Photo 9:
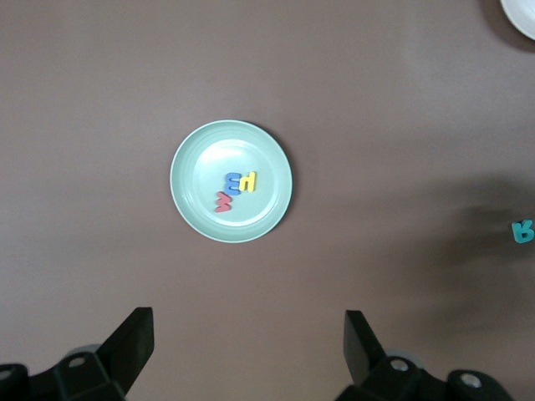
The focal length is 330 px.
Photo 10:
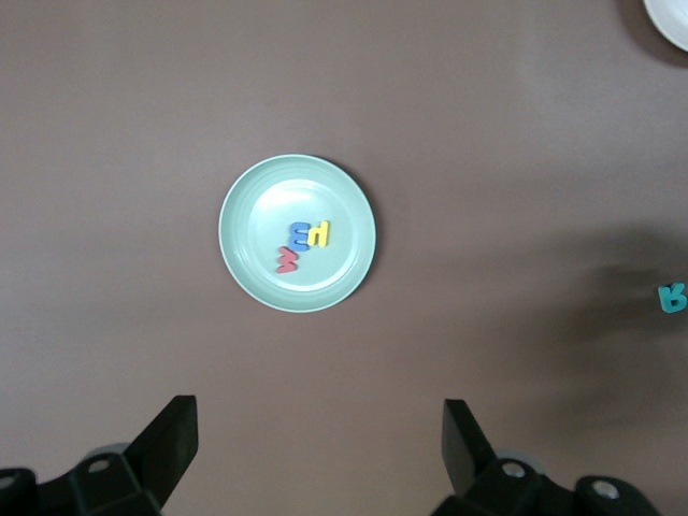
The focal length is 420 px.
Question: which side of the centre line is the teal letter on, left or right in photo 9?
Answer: Right

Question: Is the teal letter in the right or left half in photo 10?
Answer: Right

